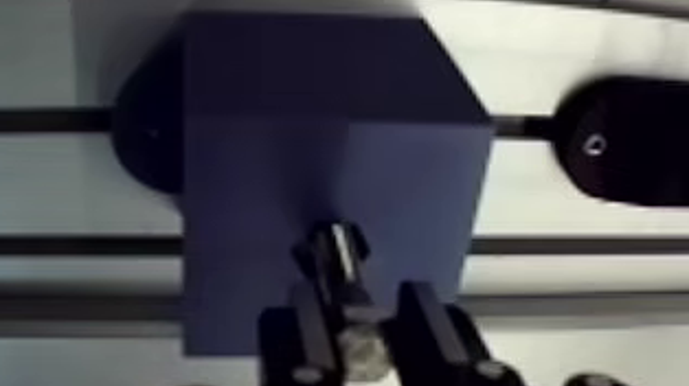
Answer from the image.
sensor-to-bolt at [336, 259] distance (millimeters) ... 196
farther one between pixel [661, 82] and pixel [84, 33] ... pixel [661, 82]
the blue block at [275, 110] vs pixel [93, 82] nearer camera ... blue block at [275, 110]
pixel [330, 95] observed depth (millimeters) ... 207
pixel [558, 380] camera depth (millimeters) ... 346
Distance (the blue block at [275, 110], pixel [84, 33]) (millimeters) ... 83
